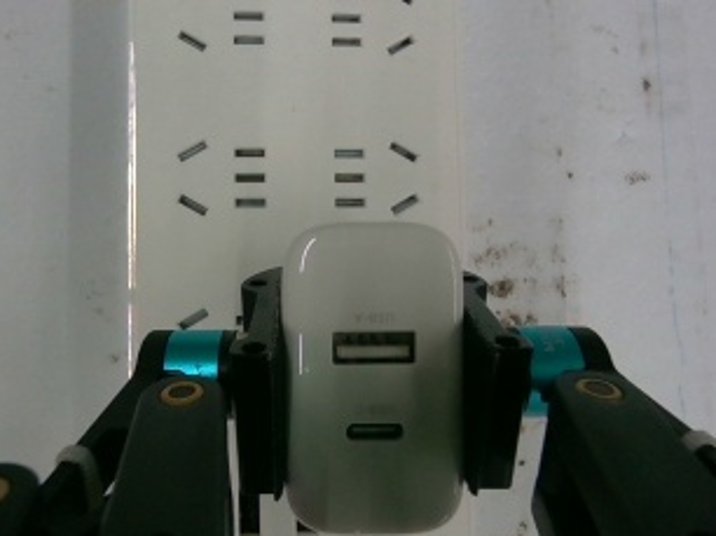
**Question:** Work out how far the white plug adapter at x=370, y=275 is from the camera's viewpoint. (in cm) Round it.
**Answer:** 9 centimeters

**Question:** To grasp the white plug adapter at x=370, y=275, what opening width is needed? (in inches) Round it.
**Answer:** 1 inch

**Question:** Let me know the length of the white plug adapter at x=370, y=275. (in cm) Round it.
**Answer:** 5 centimeters

